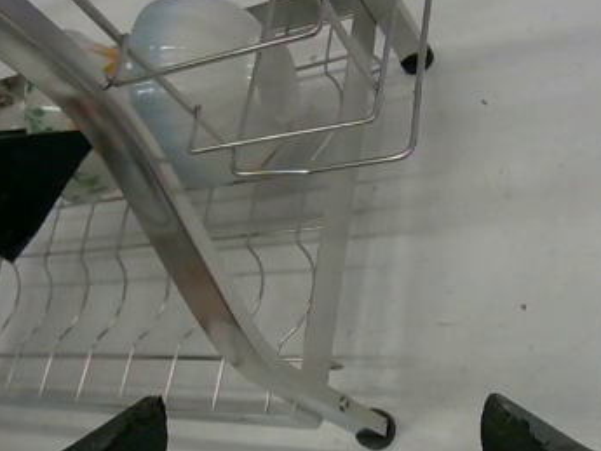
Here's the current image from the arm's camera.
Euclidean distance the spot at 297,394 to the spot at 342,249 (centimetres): 9.7
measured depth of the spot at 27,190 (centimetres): 36.6
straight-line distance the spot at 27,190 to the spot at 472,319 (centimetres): 25.0
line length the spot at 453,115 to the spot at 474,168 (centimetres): 4.3
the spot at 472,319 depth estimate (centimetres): 38.0
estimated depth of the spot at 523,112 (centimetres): 42.2
